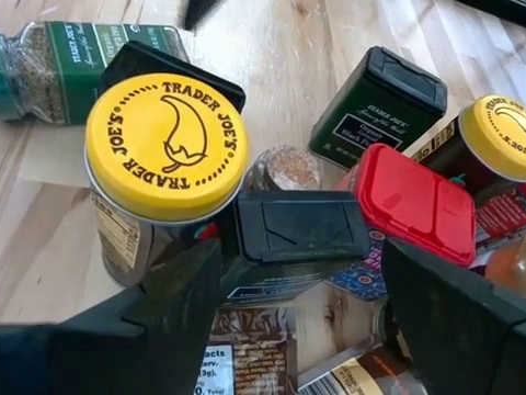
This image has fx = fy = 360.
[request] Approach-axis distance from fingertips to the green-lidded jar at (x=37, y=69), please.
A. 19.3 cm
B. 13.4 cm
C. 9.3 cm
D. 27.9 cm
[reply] C. 9.3 cm
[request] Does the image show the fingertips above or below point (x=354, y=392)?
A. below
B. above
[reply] B. above
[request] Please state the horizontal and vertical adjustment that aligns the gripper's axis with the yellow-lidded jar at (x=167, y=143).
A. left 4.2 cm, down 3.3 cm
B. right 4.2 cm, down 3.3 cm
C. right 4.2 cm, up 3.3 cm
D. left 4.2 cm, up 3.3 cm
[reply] D. left 4.2 cm, up 3.3 cm
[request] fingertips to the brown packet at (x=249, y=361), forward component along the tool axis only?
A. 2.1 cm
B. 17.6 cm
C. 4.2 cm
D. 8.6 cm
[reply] C. 4.2 cm
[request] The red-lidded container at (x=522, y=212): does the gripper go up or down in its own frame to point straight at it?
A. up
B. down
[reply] B. down
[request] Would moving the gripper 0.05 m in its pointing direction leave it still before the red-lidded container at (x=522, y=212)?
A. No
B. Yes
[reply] B. Yes
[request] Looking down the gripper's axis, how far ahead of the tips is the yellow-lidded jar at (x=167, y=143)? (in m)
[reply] 0.009 m.
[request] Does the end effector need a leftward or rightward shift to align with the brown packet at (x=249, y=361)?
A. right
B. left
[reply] B. left
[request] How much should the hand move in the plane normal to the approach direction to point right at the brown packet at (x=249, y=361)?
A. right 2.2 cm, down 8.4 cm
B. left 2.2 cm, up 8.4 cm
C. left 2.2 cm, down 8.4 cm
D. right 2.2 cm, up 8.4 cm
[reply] C. left 2.2 cm, down 8.4 cm
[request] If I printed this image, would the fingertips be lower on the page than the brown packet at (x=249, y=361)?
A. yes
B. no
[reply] B. no
